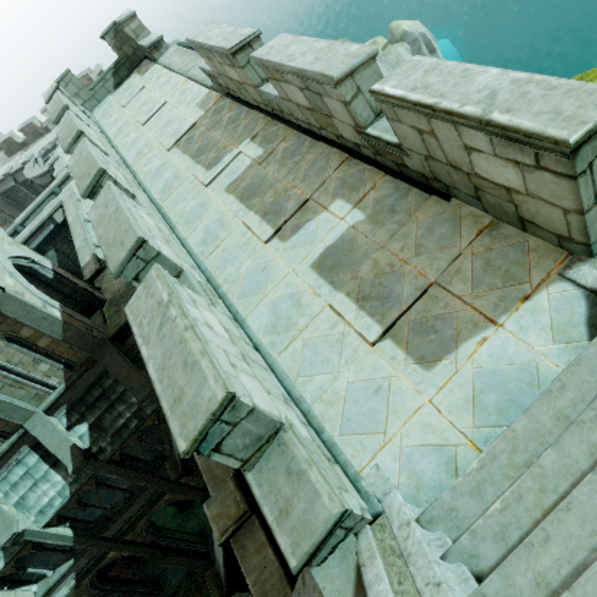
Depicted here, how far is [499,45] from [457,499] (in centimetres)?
5502

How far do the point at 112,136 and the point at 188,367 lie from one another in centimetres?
1156

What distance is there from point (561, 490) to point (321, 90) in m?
4.82

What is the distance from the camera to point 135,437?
670 inches

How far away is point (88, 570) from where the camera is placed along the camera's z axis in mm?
18827

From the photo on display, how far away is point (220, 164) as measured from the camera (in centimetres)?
862

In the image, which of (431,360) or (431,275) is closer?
(431,360)

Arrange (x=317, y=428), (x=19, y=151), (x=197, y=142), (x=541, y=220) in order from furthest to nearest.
(x=19, y=151) → (x=197, y=142) → (x=317, y=428) → (x=541, y=220)

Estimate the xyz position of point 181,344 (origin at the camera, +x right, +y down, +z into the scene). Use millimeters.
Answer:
(-1033, 404, 4169)

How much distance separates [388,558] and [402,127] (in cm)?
383

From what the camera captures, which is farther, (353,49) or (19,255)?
(19,255)

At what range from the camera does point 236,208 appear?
7536 millimetres

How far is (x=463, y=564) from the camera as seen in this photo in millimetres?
2967

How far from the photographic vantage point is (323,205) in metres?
6.31

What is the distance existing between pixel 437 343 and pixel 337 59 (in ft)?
11.4

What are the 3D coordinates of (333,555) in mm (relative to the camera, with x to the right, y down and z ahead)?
(281, 2028, 3715)

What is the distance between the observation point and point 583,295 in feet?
12.4

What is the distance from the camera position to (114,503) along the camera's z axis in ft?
60.6

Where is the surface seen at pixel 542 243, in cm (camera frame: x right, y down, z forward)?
(227, -51, 419)

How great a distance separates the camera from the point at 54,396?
15816mm

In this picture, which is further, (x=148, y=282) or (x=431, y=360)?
(x=148, y=282)

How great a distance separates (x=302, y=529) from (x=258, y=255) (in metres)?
3.84

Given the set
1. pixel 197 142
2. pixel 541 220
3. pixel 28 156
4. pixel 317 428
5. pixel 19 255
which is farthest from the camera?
pixel 28 156
